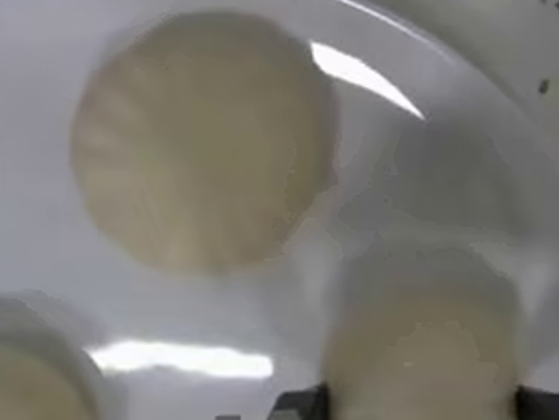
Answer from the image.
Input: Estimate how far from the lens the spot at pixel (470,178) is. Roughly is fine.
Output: 9 in
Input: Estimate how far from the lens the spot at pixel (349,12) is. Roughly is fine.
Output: 9 in
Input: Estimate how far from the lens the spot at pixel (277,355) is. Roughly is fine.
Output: 10 in
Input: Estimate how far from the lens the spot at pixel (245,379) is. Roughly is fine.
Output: 10 in
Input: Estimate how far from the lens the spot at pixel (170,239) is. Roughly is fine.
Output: 9 in
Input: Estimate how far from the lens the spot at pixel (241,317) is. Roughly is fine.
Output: 10 in
